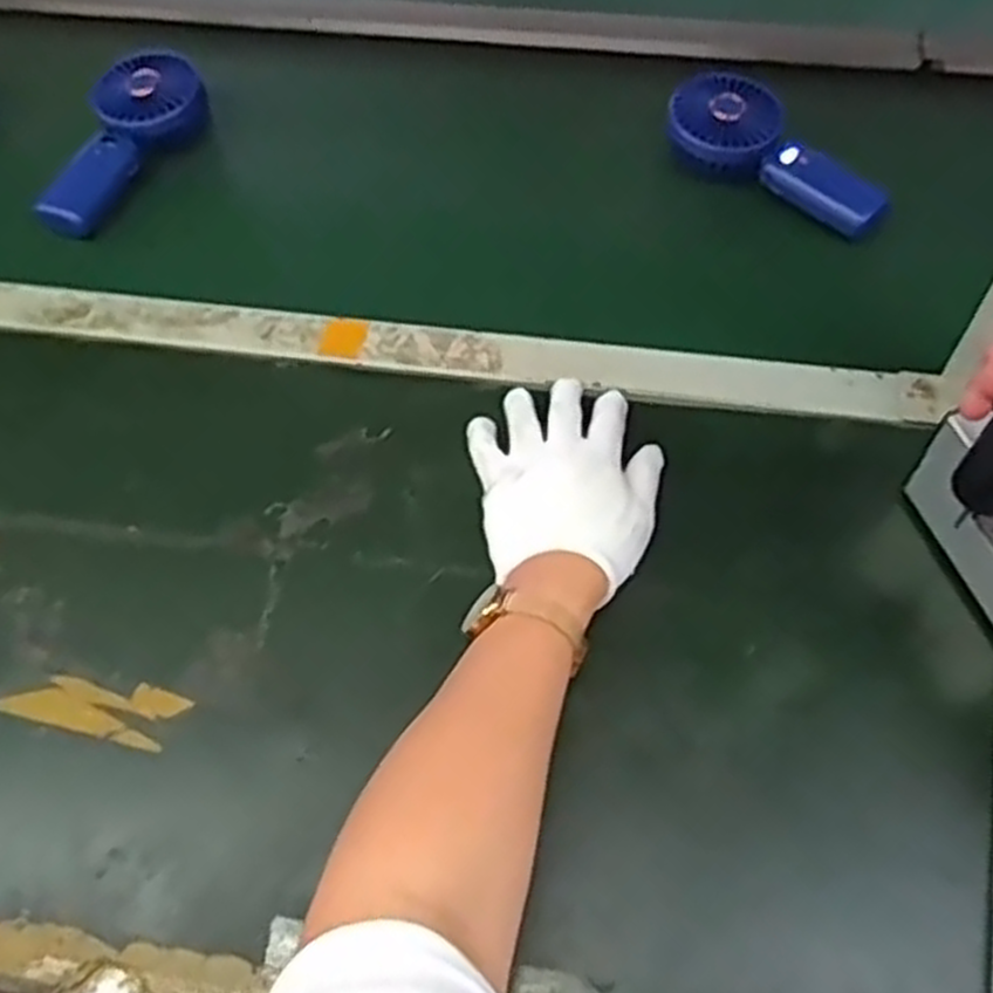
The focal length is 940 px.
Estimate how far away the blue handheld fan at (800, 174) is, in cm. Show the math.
Opposite edges: (670, 97), (888, 201)
Actual size ≈ 18.8 cm
Apparent size = sqrt((888 - 670)^2 + (201 - 97)^2) = 242 px
Distance from the camera = focal length * actual size / apparent size = 940 * 18.8 / 242 = 73.0 cm
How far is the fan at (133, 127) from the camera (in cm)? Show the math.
Opposite edges: (36, 213), (192, 64)
Actual size ≈ 17.2 cm
Apparent size = sqrt((192 - 36)^2 + (213 - 64)^2) = 216 px
Distance from the camera = focal length * actual size / apparent size = 940 * 17.2 / 216 = 74.9 cm
